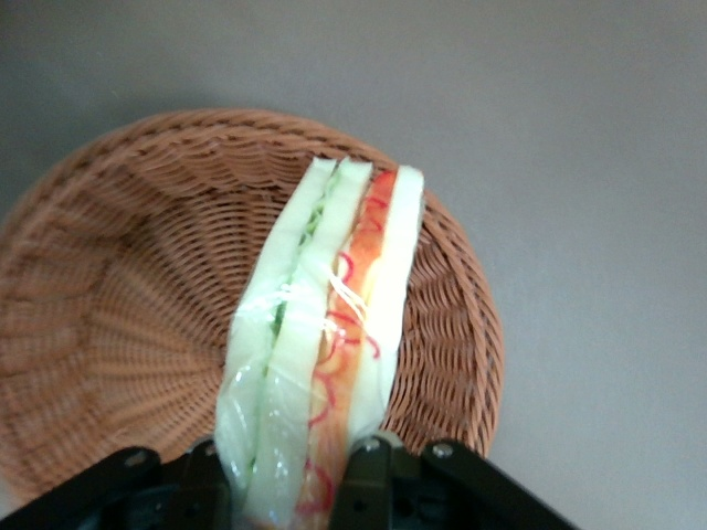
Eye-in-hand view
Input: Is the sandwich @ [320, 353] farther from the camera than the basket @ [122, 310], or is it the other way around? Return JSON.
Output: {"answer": "basket"}
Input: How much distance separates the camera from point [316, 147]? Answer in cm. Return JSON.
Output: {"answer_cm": 21.7}
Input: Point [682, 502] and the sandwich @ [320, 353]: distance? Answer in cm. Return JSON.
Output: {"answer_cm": 36.4}
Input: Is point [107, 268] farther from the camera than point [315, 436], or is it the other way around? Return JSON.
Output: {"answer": "point [107, 268]"}
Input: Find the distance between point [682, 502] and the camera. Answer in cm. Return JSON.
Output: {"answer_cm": 32.3}
